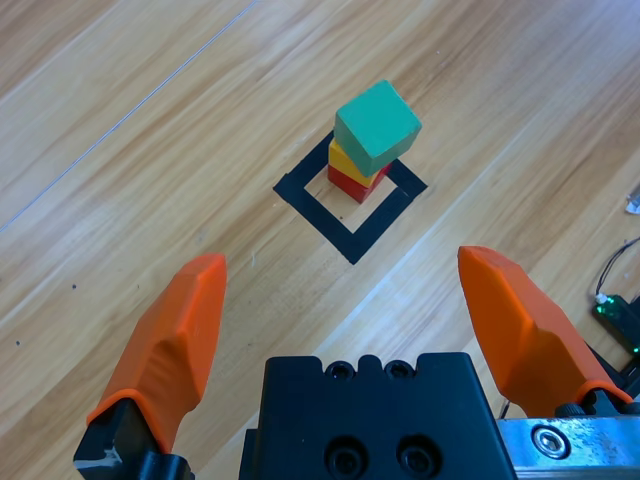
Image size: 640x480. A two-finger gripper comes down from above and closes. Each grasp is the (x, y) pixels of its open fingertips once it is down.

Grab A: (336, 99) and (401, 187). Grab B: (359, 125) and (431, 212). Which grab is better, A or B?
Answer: A

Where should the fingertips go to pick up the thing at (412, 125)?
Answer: [[319, 119], [428, 157]]

